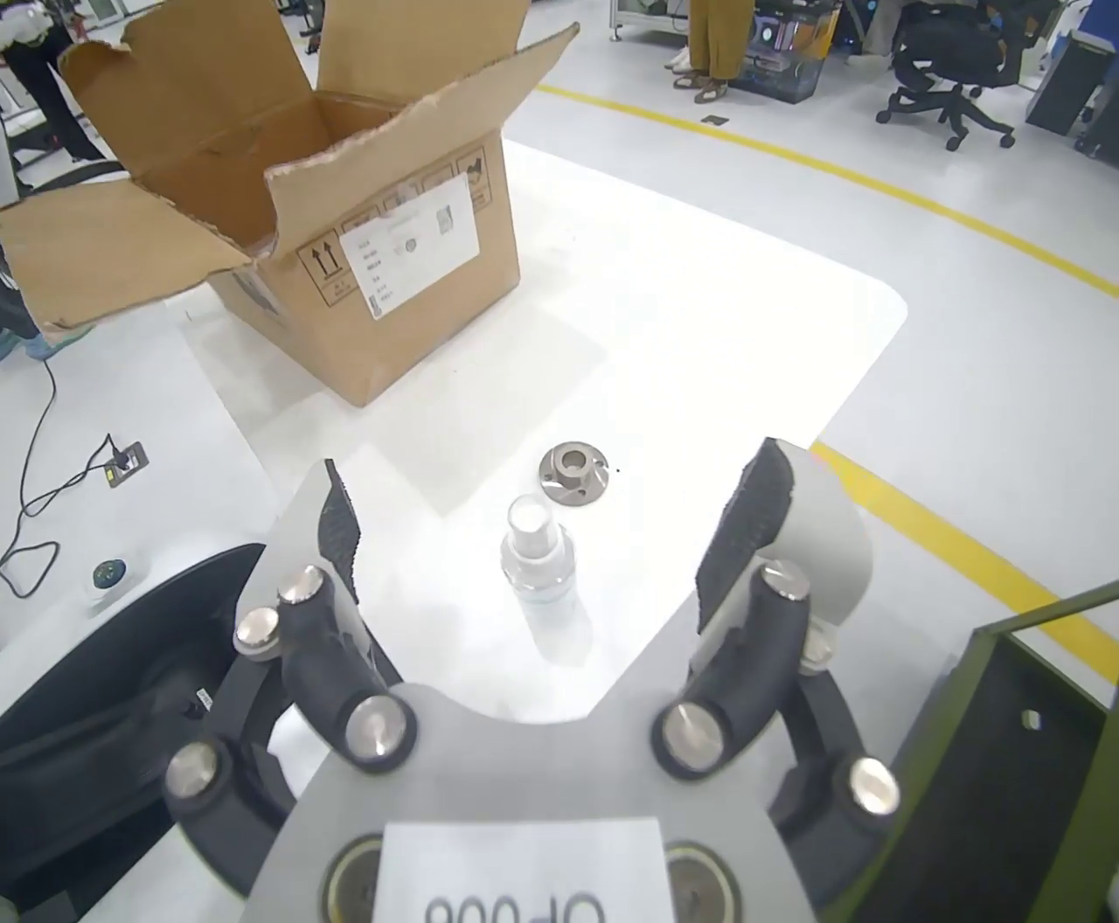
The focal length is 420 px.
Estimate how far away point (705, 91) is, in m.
2.26
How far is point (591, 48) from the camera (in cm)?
284.5
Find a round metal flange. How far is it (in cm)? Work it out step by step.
Location: (573, 475)
Edge pixels: (538, 474), (608, 474)
Apparent size = 608 - 538 = 70 px
Actual size ≈ 5.6 cm
Depth = focal length · actual size / apparent size = 420 · 5.6 / 70 = 33.6 cm
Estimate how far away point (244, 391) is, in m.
0.43
